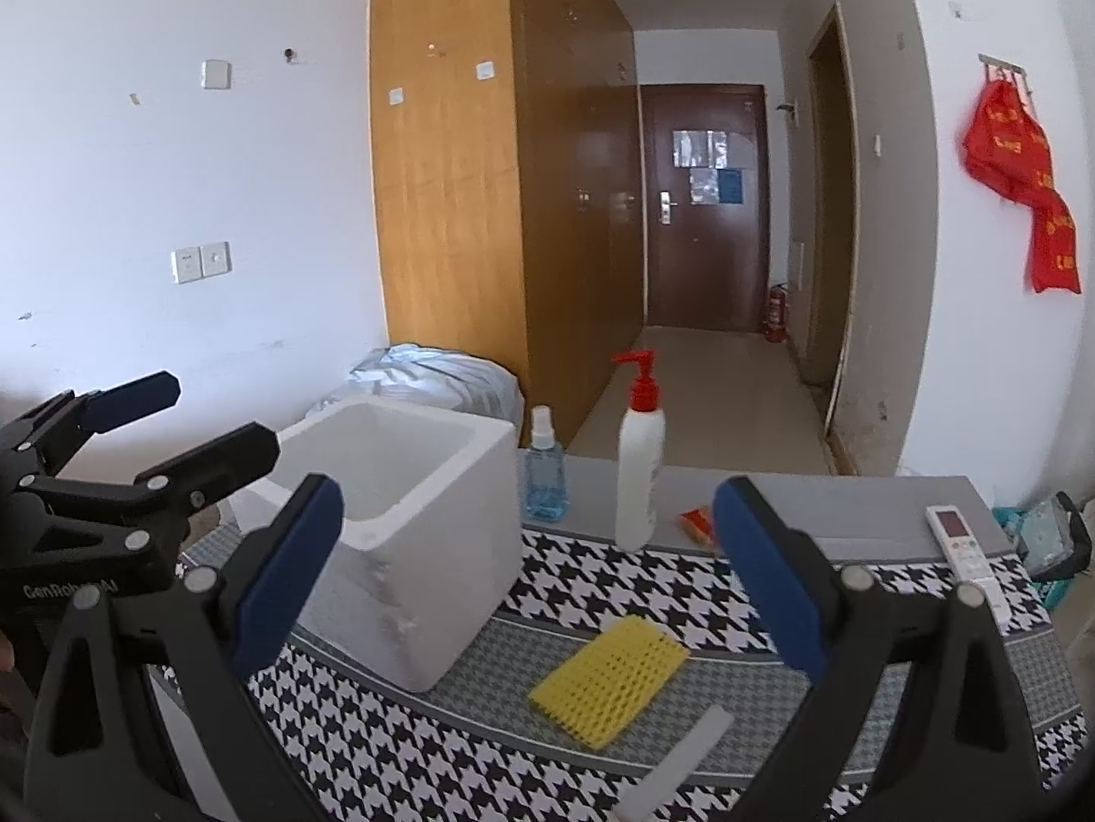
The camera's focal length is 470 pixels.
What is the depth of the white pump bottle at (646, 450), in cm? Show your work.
Actual span ≈ 4.2 cm
Opposite edges: (616, 450), (663, 450)
Span in pixels = 663 − 616 = 47 px
Distance from the camera = focal length × actual span ÷ span in pixels = 470 × 4.2 ÷ 47 = 42.0 cm
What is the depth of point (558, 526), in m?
0.481
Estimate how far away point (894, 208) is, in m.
1.180
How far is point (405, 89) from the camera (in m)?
1.464
